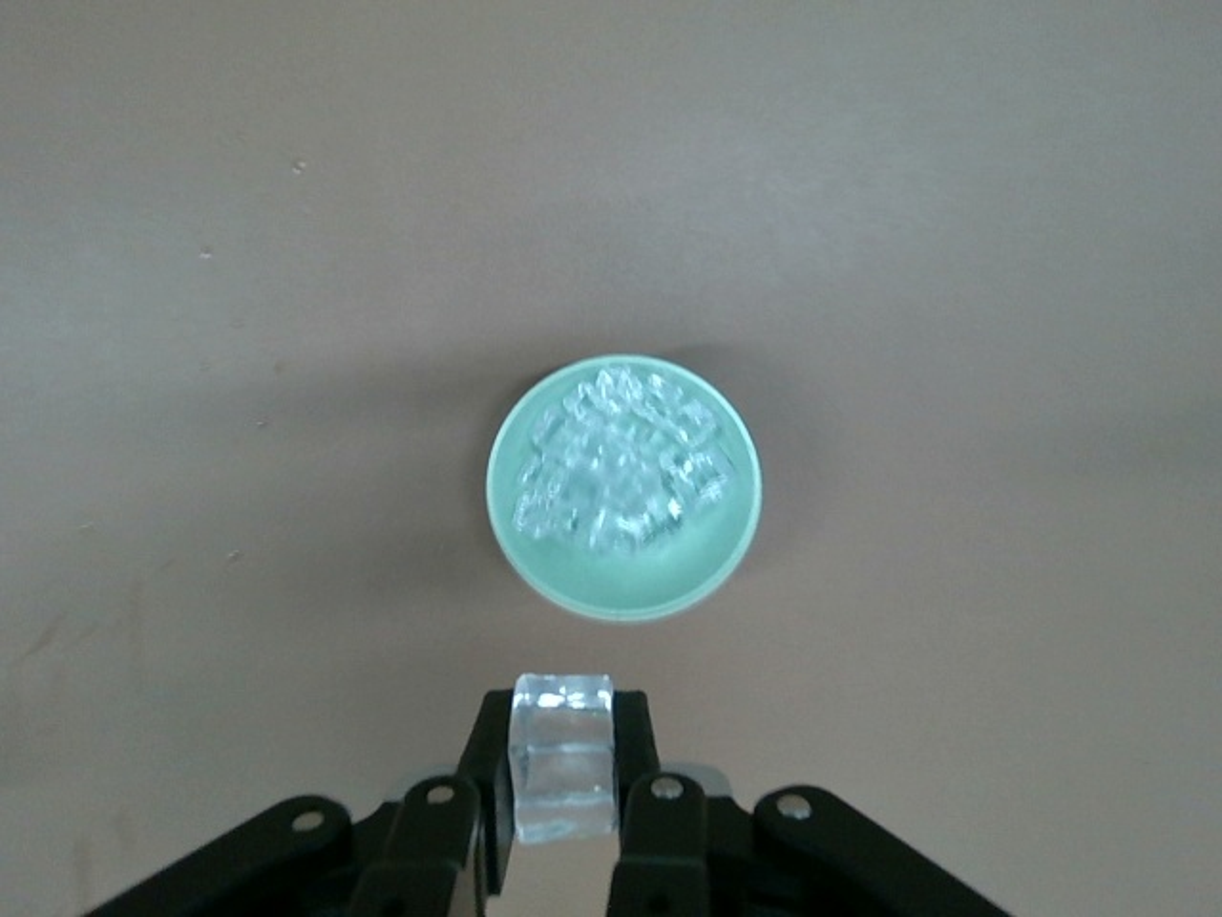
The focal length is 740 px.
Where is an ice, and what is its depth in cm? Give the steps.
Pixel: (562, 726)
Edge pixels: (559, 678), (564, 838)
Size in the image = √((564 − 559)² + (838 − 678)²) = 160 px
Real size ≈ 3.0 cm
Depth = focal length × real size / size in the image = 740 × 3.0 / 160 = 13.9 cm
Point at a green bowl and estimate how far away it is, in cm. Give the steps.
Pixel: (652, 583)
Edge pixels: (487, 489), (760, 489)
Size in the image = 760 − 487 = 273 px
Real size ≈ 13.4 cm
Depth = focal length × real size / size in the image = 740 × 13.4 / 273 = 36.3 cm
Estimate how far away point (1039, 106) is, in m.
0.362
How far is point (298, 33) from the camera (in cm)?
36.7
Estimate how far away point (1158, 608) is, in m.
0.423
